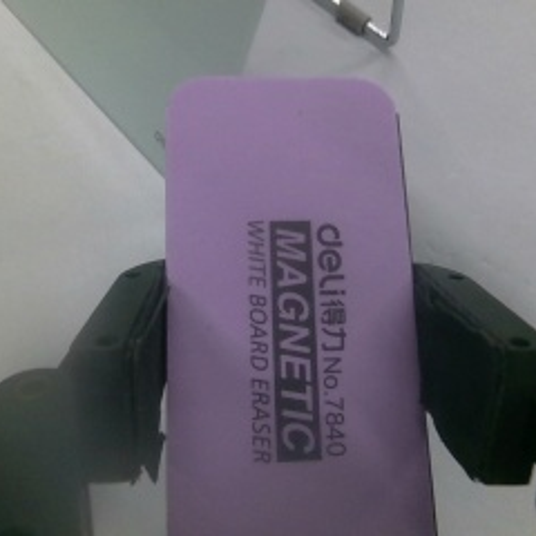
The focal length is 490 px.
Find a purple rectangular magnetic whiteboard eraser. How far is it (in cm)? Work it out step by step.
Location: (300, 458)
Opposite edges: (169, 308), (412, 306)
Apparent size = √((412 − 169)² + (308 − 306)²) = 243 px
Physical size ≈ 4.1 cm
Distance = focal length × physical size ÷ apparent size = 490 × 4.1 ÷ 243 = 8.3 cm
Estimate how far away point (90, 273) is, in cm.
18.3
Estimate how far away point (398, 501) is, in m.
0.077
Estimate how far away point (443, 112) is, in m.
0.225
